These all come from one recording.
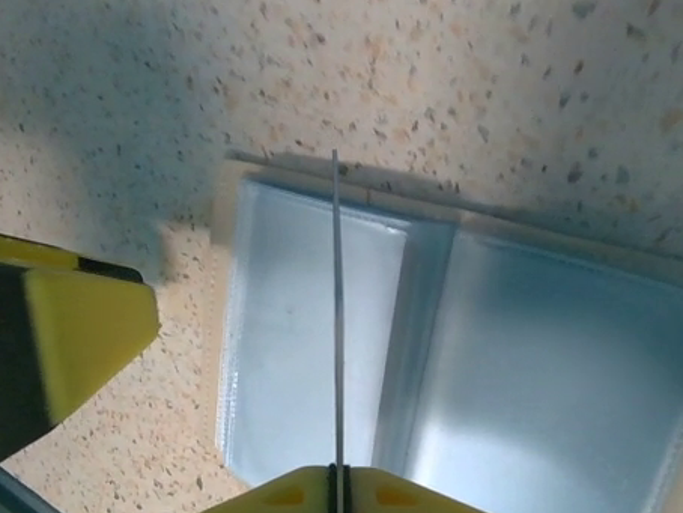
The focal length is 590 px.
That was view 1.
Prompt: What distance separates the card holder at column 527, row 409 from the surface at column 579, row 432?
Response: ~0.5 inches

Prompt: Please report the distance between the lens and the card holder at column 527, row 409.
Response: ~5.6 inches

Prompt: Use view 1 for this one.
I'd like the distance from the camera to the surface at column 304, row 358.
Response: ~6.7 inches

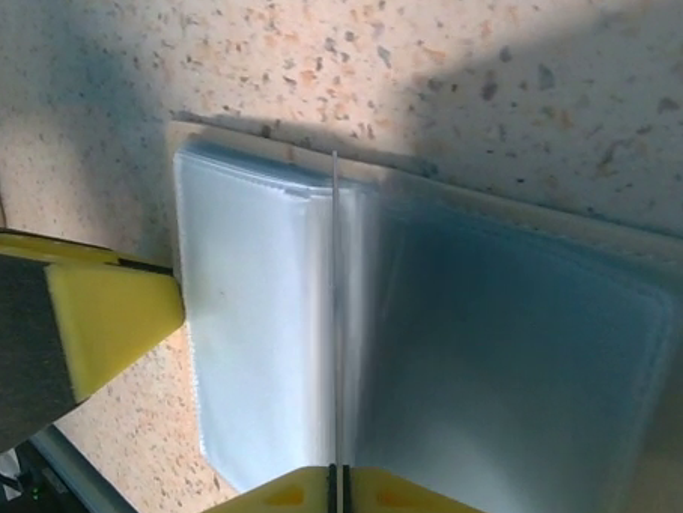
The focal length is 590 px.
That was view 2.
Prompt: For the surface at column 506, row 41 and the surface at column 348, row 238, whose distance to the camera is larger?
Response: The surface at column 348, row 238

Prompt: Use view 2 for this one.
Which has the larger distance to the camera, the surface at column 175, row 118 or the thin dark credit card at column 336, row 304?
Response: The surface at column 175, row 118

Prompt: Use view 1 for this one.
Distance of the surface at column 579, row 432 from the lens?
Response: ~5.4 inches

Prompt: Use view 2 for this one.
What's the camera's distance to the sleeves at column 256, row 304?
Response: ~5.5 inches

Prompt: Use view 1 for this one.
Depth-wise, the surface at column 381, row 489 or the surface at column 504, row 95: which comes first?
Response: The surface at column 381, row 489

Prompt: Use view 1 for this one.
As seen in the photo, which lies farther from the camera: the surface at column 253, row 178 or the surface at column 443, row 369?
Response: The surface at column 253, row 178

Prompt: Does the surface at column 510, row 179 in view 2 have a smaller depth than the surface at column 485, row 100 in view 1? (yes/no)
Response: Yes

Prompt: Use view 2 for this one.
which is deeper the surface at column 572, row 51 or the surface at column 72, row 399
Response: The surface at column 72, row 399

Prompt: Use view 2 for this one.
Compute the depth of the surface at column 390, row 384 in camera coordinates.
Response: ~4.7 inches

